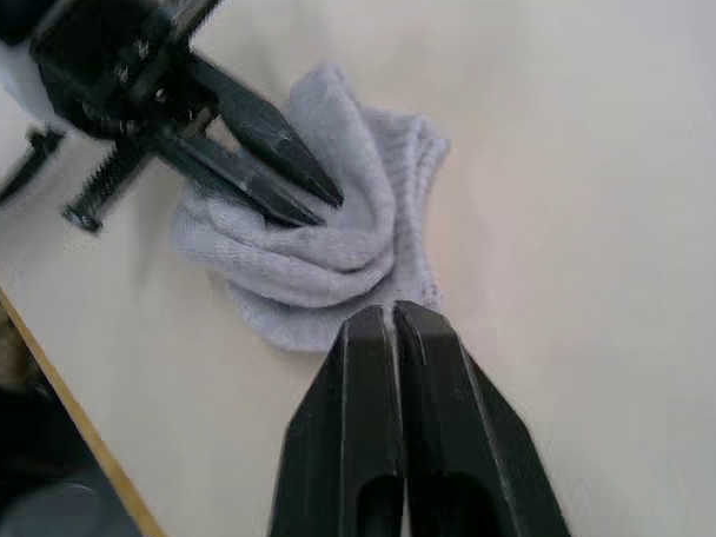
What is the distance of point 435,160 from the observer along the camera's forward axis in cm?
15.4

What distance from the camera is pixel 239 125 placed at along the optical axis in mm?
156

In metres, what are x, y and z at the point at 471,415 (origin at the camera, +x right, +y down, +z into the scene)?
(0.015, 0.020, 0.062)

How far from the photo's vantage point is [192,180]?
0.17 metres

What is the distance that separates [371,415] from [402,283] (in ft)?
0.26

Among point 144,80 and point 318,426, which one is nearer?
point 318,426

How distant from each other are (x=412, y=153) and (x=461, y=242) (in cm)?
3.6

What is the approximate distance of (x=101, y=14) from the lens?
0.477ft

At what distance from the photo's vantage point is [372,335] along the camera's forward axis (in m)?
0.08

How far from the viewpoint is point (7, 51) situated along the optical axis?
0.482 ft

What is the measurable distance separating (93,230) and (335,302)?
0.322ft

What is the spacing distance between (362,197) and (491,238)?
0.137 feet

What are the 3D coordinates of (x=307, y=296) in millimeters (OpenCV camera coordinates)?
(-15, 8, 137)

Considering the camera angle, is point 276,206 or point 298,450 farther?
point 276,206

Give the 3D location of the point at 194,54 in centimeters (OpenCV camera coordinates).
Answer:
(-5.8, -7.5, 16.2)

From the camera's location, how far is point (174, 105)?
0.530 feet

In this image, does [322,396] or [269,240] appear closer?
[322,396]

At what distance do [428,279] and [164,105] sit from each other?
0.11 meters

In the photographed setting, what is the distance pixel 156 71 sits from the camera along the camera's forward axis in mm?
154

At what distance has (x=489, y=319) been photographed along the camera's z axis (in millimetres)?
127

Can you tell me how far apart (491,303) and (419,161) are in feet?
0.18
